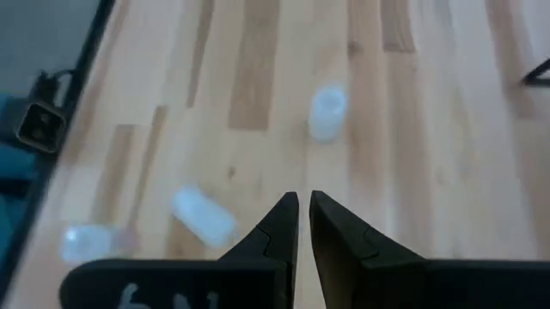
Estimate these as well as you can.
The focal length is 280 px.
- From the camera's viewpoint, would 'go left of the white bottle at (207, 219)' be a good hint for finding the small bottle at (329, 104)?
- no
- From the camera's view, the space between the small bottle at (329, 104) and the white bottle at (207, 219) lies on which side of the small bottle at (329, 104), right or left?
- left
